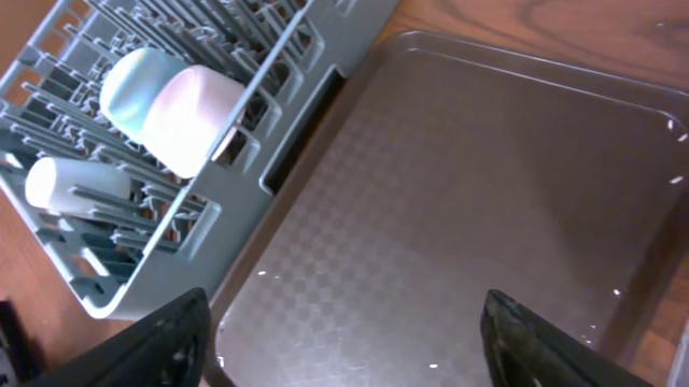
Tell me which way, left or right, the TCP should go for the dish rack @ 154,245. left
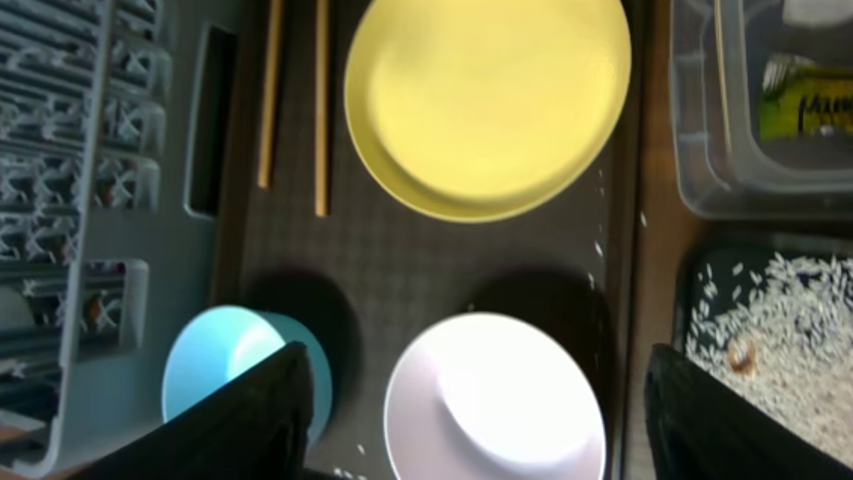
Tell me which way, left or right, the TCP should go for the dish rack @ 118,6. left
